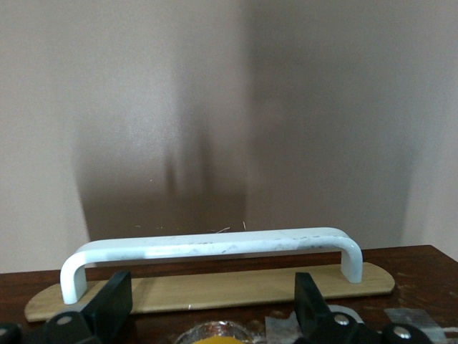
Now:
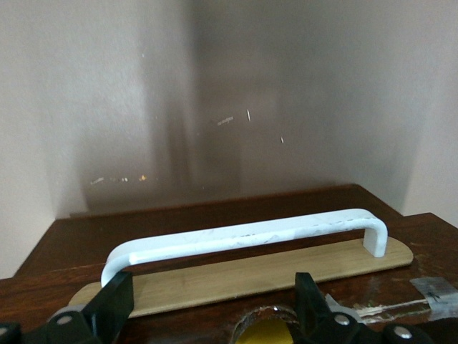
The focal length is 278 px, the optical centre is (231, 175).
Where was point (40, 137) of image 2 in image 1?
[66, 245]
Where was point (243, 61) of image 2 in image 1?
[238, 185]
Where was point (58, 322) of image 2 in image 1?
on the gripper
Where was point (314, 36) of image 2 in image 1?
[304, 162]
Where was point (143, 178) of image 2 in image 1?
hidden
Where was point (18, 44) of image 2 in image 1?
[55, 178]
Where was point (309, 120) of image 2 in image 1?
hidden
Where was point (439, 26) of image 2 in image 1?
[429, 149]
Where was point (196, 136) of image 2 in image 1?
hidden
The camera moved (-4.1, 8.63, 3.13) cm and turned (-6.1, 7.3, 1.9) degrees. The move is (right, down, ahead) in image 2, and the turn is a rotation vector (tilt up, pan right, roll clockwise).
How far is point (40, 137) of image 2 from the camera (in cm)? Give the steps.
In image 1: (66, 245)
Lens distortion: small
Without the rotation = (66, 245) rotated by (6.1, -7.3, -1.9) degrees = (21, 225)
Shift in y = 225 − 137 = 88 px
Pixels from centre = 225 − 175 = 50 px
Depth = (focal length × move down − pixels from centre × move ahead) ÷ shift = (278 × 8.63 − 50 × 3.13) ÷ 88 = (2399.14 − 156.5) ÷ 88 = 2242.64 ÷ 88 = 25.5 cm
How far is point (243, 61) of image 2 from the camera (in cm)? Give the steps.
In image 1: (238, 185)
Lens distortion: small
Without the rotation = (238, 185) rotated by (6.1, -7.3, -1.9) degrees = (202, 156)
Shift in y = 156 − 61 = 95 px
Pixels from centre = 156 − 175 = -19 px
Depth = (focal length × move down − pixels from centre × move ahead) ÷ shift = (278 × 8.63 − (-19) × 3.13) ÷ 95 = (2399.14 − (-59.47)) ÷ 95 = 2458.61 ÷ 95 = 25.9 cm
